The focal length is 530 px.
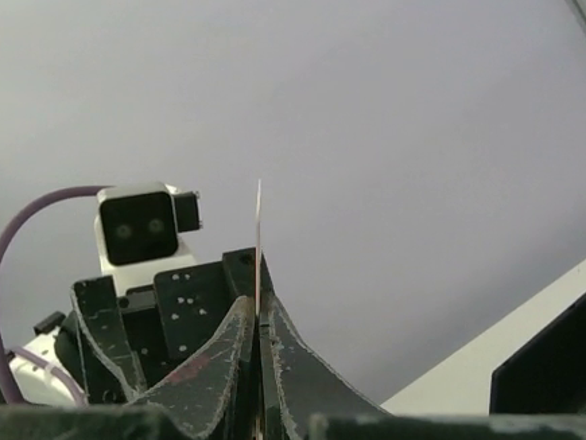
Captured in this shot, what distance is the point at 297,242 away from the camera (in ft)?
2.57

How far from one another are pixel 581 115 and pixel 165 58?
626 mm

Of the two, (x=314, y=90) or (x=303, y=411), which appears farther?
(x=314, y=90)

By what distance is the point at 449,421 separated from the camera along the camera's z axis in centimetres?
3.4

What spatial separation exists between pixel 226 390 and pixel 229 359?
14 millimetres

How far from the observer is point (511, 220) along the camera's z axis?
2.682 ft

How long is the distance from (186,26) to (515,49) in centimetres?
48.2

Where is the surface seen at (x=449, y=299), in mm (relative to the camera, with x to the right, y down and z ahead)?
(240, 123, 816)

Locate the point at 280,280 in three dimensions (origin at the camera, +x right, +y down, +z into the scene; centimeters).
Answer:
(-1.9, 9.1, 78.7)

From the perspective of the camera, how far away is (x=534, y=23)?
0.80 meters

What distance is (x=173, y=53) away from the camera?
0.74m

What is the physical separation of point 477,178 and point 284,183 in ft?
0.96

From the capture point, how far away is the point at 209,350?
3.97 inches

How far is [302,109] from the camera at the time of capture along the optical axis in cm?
77.0

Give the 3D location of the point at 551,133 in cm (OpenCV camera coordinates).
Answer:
(39.1, -13.0, 81.3)

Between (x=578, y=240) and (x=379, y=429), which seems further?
(x=578, y=240)

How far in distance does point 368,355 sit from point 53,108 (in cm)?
58.8

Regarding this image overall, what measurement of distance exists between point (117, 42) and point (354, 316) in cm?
52.6

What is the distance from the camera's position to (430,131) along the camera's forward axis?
79.3cm

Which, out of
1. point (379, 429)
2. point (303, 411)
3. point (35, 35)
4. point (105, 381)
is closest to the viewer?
point (379, 429)

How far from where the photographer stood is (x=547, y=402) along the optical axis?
51.7 cm

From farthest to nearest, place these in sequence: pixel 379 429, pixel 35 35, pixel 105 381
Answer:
pixel 35 35
pixel 105 381
pixel 379 429

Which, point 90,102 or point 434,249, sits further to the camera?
point 434,249
